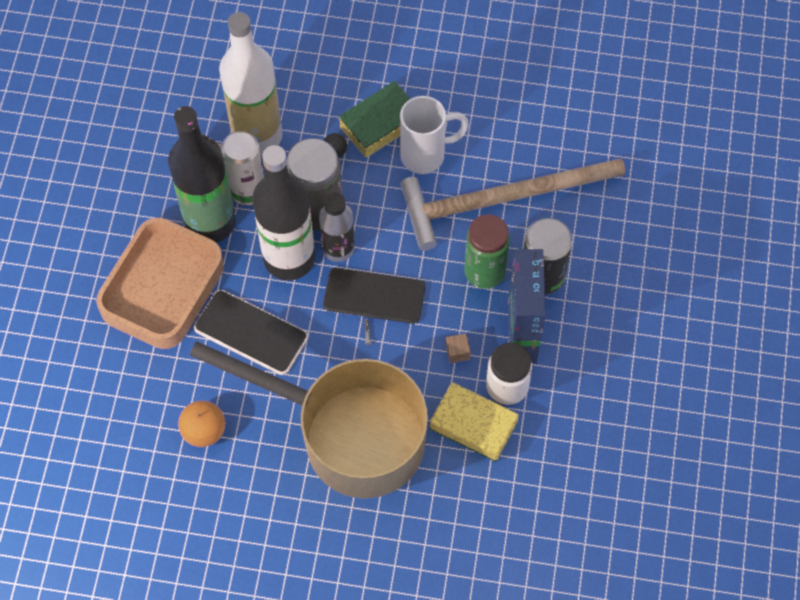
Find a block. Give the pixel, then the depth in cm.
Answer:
(458, 348), 234.4 cm

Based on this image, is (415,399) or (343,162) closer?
(415,399)

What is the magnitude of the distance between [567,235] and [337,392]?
389 mm

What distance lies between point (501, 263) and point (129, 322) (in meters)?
0.533

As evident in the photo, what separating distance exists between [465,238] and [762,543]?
0.608 metres

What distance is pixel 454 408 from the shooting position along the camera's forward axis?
230.5 cm

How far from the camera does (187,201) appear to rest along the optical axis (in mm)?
2335

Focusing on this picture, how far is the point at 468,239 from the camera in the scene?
7.623ft

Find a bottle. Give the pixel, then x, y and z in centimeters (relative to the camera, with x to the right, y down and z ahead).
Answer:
(200, 179), at (-27.3, -16.5, 227.6)

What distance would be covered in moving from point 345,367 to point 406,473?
16.6cm

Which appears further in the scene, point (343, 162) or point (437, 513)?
point (343, 162)

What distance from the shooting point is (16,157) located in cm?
251.0

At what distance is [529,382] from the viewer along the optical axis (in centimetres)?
231.3

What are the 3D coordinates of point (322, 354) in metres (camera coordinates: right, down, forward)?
(-0.110, 0.078, 2.373)

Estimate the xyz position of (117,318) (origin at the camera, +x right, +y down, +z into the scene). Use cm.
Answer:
(-40.0, 2.6, 235.8)

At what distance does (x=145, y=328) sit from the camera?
2388 millimetres

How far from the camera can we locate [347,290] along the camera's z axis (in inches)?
94.72

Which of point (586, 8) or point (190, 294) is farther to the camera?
point (586, 8)

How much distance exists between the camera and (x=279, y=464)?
230.5 centimetres
